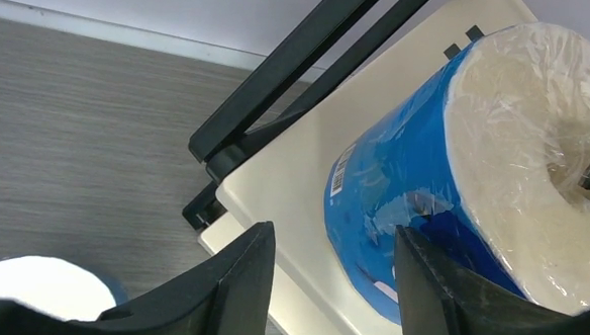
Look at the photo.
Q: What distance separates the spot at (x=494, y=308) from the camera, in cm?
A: Close to 7.3 cm.
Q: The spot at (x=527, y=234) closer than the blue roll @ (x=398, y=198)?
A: Yes
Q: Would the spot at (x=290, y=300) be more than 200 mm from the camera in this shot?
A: Yes
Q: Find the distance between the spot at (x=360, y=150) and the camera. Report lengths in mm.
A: That's 191 mm.
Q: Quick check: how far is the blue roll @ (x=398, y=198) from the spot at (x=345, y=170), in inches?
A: Estimated: 2.0 in.
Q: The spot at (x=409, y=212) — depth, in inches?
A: 5.9 in from the camera.
